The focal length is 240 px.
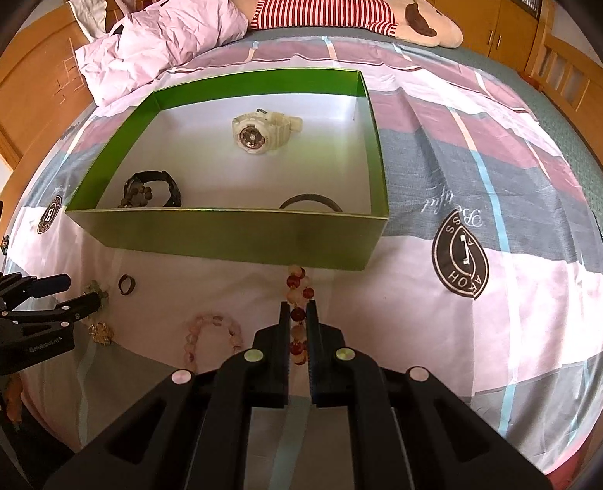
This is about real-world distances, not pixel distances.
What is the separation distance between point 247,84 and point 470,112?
0.38 meters

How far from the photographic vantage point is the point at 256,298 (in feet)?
0.58

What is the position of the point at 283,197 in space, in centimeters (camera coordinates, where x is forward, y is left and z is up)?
(21.9, 1.6, 4.4)

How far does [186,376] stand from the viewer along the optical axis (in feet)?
0.21

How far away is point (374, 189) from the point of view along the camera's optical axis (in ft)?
0.50

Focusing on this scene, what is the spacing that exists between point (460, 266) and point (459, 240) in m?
0.02

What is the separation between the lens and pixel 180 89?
0.23m

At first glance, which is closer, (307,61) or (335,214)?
(335,214)

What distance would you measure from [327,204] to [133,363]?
22.6 centimetres

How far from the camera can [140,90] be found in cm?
42.2

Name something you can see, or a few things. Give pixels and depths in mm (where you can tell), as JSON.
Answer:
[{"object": "crumpled pink cloth", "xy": [156, 42]}, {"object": "red-and-white bead bracelet", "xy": [298, 284]}, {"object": "striped plush toy", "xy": [342, 14]}, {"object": "brown bead bracelet", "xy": [138, 197]}, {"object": "dark bangle", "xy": [309, 198]}, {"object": "white watch", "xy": [261, 131], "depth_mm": 219}]

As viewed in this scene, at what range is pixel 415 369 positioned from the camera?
6.8 centimetres

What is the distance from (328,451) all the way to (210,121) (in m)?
0.38

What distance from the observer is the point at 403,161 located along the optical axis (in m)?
0.24

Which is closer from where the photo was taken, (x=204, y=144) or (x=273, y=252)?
(x=273, y=252)

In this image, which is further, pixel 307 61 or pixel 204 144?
pixel 307 61

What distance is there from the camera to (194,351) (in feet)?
0.52

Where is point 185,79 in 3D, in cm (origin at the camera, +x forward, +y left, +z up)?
(40.2, 26.5, 38.1)
